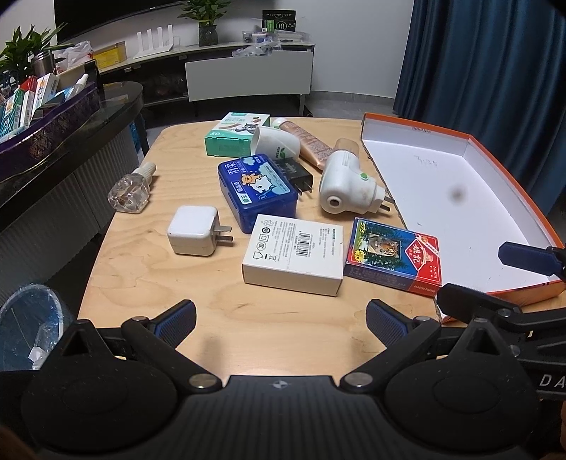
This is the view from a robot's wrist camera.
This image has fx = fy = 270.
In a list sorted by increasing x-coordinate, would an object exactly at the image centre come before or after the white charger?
after
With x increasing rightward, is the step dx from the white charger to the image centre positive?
yes
